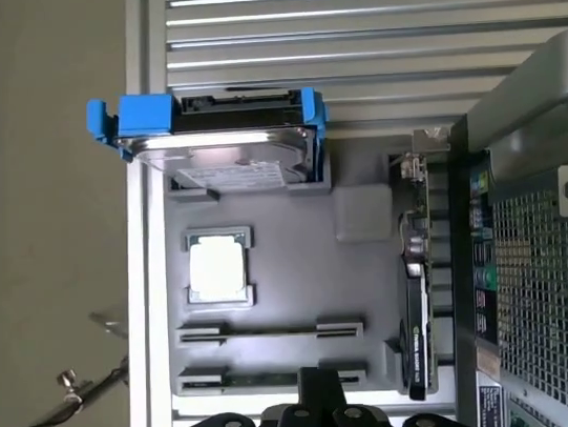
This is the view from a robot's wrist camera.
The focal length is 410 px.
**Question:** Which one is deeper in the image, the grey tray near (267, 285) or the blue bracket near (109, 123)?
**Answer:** the grey tray

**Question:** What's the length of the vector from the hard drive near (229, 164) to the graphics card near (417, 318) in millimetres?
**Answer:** 151 mm

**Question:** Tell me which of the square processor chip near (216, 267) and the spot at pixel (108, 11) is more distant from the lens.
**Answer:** the spot at pixel (108, 11)

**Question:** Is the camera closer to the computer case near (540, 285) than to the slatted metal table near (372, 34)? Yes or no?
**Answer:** yes

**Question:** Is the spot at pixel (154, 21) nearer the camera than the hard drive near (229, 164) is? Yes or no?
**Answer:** no

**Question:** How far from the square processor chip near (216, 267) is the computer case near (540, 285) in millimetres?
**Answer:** 223 mm

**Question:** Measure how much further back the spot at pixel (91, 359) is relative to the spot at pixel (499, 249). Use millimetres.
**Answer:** 921 mm

